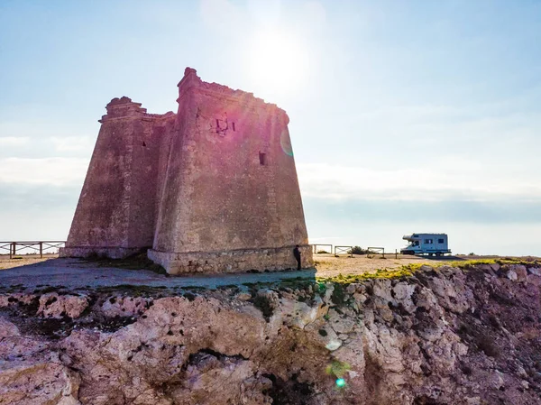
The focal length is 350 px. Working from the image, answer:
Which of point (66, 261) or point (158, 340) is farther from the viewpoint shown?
point (66, 261)

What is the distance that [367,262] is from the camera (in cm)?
2416

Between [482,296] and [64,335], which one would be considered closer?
[64,335]

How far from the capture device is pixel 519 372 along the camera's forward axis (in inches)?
584

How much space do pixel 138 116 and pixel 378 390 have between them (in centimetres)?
1868

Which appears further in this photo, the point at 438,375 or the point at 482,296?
the point at 482,296

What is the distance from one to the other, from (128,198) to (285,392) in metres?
13.8

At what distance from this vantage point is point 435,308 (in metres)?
15.5

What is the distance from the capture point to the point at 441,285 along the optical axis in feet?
58.4

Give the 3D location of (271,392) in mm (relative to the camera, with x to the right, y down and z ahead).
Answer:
(40, 5608, 10445)

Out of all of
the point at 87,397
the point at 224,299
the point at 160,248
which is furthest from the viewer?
the point at 160,248

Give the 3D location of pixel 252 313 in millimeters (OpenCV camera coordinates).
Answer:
(-587, 3521, 11250)

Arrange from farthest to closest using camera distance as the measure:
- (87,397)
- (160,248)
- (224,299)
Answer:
(160,248), (224,299), (87,397)

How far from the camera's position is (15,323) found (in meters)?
8.93

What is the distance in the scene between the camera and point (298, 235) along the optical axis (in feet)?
67.2

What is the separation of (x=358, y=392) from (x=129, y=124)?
1838 centimetres

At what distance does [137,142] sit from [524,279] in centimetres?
2552

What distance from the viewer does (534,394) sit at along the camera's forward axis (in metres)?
14.1

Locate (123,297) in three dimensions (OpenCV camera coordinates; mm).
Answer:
(-4238, 2738, 10250)

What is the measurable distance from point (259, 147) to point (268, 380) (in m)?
12.1

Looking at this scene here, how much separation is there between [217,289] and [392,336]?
669cm

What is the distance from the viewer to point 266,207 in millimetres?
18547

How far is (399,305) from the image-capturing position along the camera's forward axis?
14.9 metres
